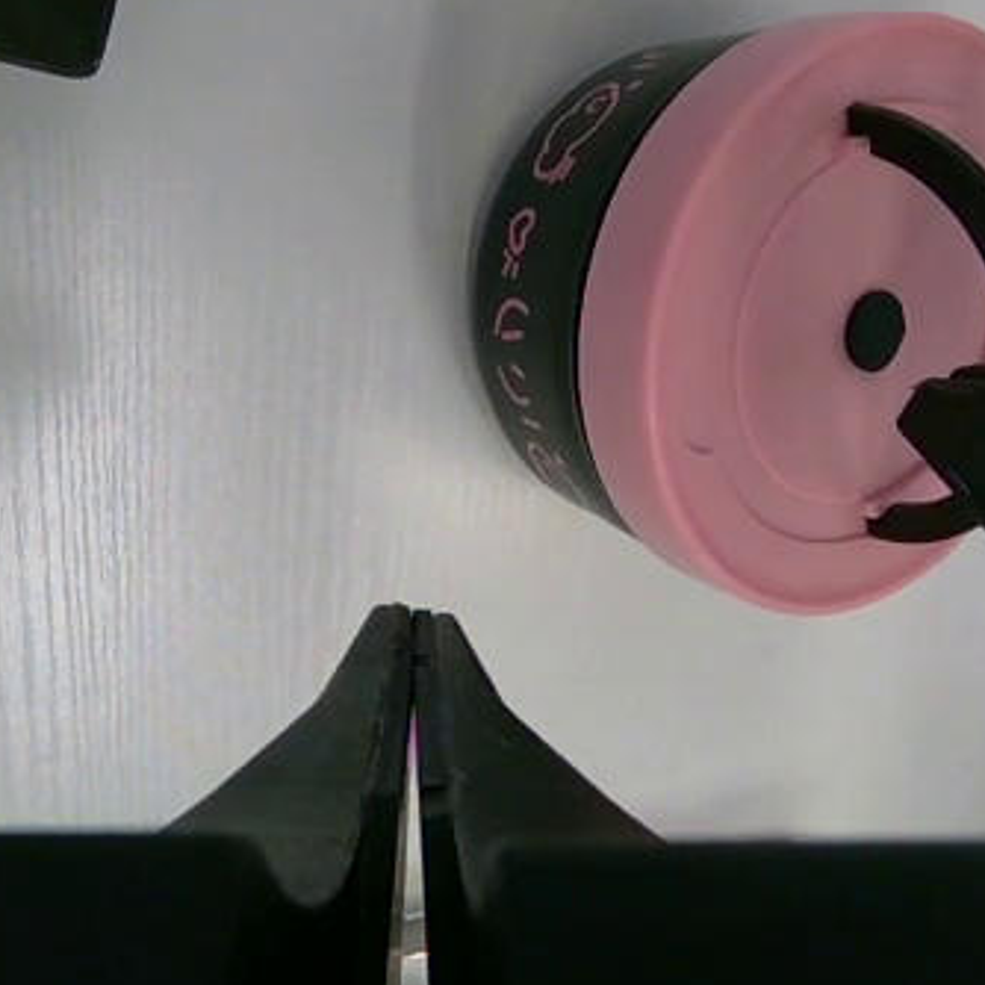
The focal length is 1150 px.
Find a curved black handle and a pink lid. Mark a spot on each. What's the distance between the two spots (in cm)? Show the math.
Curved black handle: at (898, 137), depth ≈ 20.9 cm
Pink lid: at (747, 446), depth ≈ 22.5 cm
Difference across the image ≈ 6.1 cm
Depth difference = 22.5 - 20.9 = 1.6 cm
Distance = sqrt(difference across the image^2 + depth difference^2) = sqrt(6.1^2 + 1.6^2) = 6.3 cm
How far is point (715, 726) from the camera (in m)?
0.35
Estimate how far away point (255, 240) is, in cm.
24.3
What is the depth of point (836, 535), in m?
0.24
